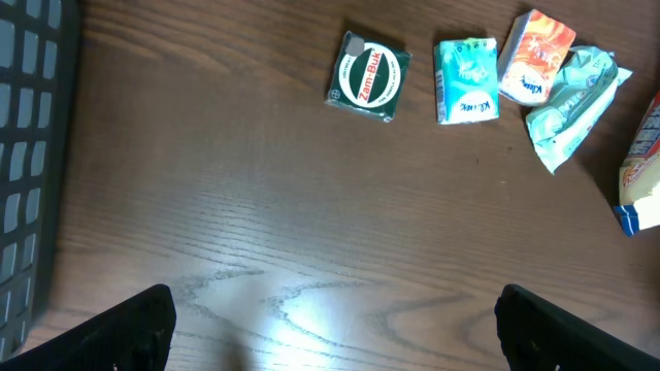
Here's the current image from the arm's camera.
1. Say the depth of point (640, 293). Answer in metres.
0.393 m.
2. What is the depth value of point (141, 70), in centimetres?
29.5 cm.
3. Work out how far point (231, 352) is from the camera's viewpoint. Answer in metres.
0.341 m.
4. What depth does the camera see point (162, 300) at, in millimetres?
93 mm.
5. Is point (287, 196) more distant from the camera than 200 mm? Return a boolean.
True
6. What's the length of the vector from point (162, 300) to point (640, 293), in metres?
0.519 m.
